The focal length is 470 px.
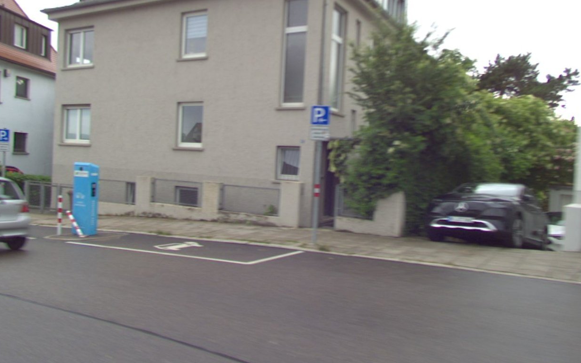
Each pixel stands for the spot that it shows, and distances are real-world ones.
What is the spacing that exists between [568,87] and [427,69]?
94.0 ft

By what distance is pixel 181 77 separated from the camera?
1600 cm

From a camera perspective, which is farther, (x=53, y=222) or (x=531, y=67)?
(x=531, y=67)

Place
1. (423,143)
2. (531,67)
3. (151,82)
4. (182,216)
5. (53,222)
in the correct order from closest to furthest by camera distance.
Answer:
(53,222) → (423,143) → (182,216) → (151,82) → (531,67)

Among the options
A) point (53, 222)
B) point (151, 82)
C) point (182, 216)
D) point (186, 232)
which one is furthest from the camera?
point (151, 82)

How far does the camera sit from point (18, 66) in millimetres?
24526

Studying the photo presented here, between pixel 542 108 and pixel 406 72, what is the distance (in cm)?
955

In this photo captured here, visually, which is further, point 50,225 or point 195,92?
point 195,92

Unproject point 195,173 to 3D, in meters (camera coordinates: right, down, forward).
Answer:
(-3.22, -0.27, 15.78)

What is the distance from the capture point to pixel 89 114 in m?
18.5

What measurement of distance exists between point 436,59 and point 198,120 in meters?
9.48

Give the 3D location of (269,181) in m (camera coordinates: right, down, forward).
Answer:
(-0.64, 0.02, 14.38)

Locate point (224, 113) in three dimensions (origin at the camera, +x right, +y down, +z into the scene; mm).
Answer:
(-2142, -2130, 15182)

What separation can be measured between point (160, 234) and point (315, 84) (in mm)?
5986

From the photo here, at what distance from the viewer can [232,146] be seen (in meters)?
15.0

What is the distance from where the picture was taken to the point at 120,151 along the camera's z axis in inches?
686

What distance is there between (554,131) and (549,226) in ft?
20.9

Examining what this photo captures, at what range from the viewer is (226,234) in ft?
39.3

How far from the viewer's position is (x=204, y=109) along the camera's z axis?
17593 mm

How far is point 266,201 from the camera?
47.3ft

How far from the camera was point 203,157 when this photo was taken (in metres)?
15.6

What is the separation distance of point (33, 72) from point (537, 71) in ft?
121

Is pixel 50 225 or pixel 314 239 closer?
pixel 50 225
